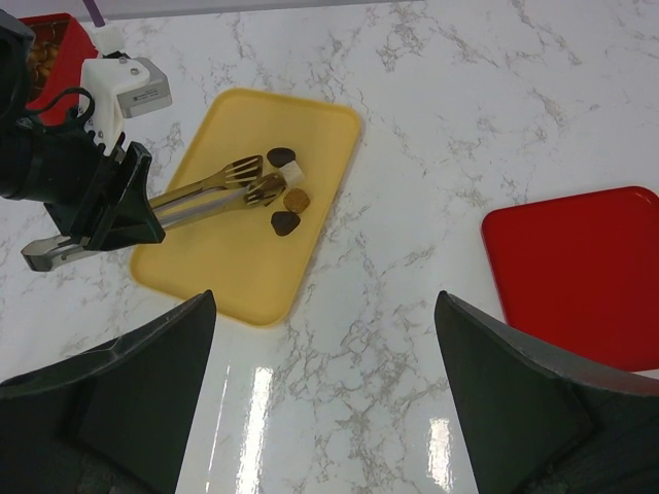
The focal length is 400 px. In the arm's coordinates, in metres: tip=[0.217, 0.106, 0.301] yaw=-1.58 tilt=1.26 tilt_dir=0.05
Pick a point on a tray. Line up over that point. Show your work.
Tray: at (233, 262)
Going straight down, the gripper lands at: (376, 373)
Error right in the picture ≈ -0.164 m
Error up in the picture ≈ 0.130 m
Picture right, in the arm's axes = (cos(yaw), sin(yaw)) = (cos(-1.58), sin(-1.58)) = (-0.009, -1.000)
Picture up, in the arm's axes = (-sin(yaw), cos(yaw)) = (1.000, -0.009)
Move = error right × picture right + error up × picture up = -0.164 × (-0.009, -1.000) + 0.130 × (1.000, -0.009) = (0.131, 0.163) m
New position = tip + move = (0.217, 0.106) + (0.131, 0.163) = (0.348, 0.269) m
Distance to move = √(0.131² + 0.163²) = 0.209 m
Lined up to begin with (within 0.02 m)? 0.209 ≥ 0.02, so no
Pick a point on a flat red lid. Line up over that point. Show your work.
Flat red lid: at (578, 272)
Going straight down, the gripper lands at: (376, 373)
Error right in the picture ≈ 0.213 m
Error up in the picture ≈ 0.094 m
Picture right, in the arm's axes = (cos(yaw), sin(yaw)) = (cos(-1.58), sin(-1.58)) = (-0.009, -1.000)
Picture up, in the arm's axes = (-sin(yaw), cos(yaw)) = (1.000, -0.009)
Move = error right × picture right + error up × picture up = 0.213 × (-0.009, -1.000) + 0.094 × (1.000, -0.009) = (0.092, -0.214) m
New position = tip + move = (0.217, 0.106) + (0.092, -0.214) = (0.309, -0.108) m
Distance to move = √(0.092² + (-0.214)²) = 0.233 m
Lined up to begin with (within 0.02 m)? 0.233 ≥ 0.02, so no
